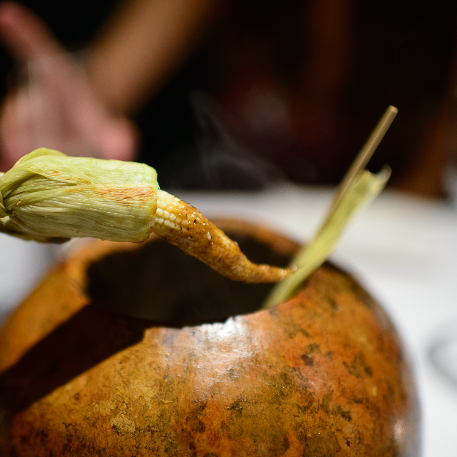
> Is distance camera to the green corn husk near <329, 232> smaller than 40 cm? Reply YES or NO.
YES
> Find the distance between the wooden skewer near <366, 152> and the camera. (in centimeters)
About 26.6 cm from the camera.
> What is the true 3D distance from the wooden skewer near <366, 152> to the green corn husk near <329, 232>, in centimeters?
roughly 4.1 cm
